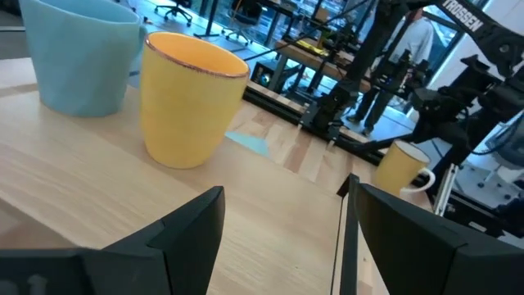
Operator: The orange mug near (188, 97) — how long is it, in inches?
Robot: Maybe 4.8 inches.
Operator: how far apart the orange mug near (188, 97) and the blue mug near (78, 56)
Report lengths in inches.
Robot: roughly 4.4 inches
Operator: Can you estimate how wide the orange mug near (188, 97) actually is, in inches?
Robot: Just about 3.1 inches.
